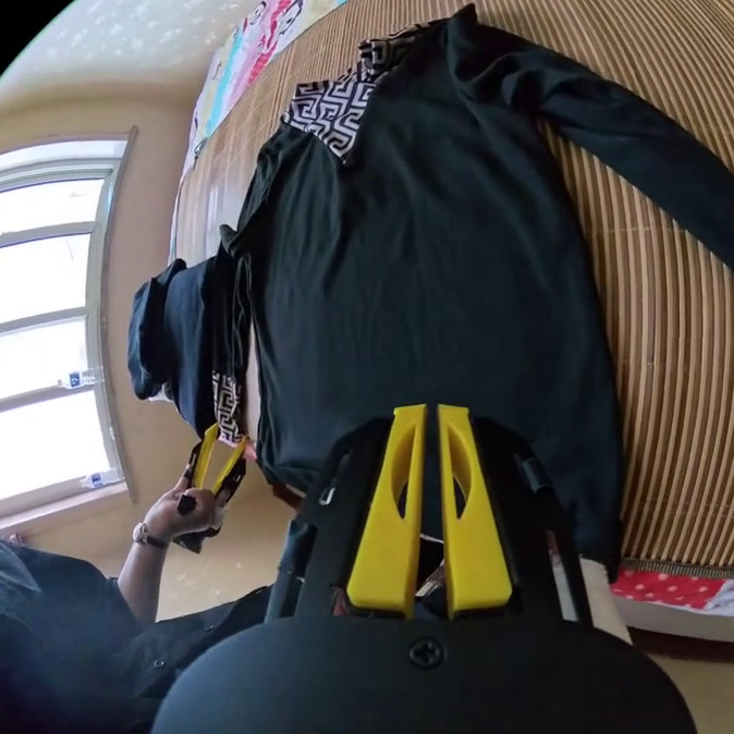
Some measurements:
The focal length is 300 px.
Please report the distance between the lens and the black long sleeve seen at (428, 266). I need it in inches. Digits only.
8.7
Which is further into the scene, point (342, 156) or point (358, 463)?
point (342, 156)
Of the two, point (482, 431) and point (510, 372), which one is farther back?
point (510, 372)
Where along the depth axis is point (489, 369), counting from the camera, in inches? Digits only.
7.5
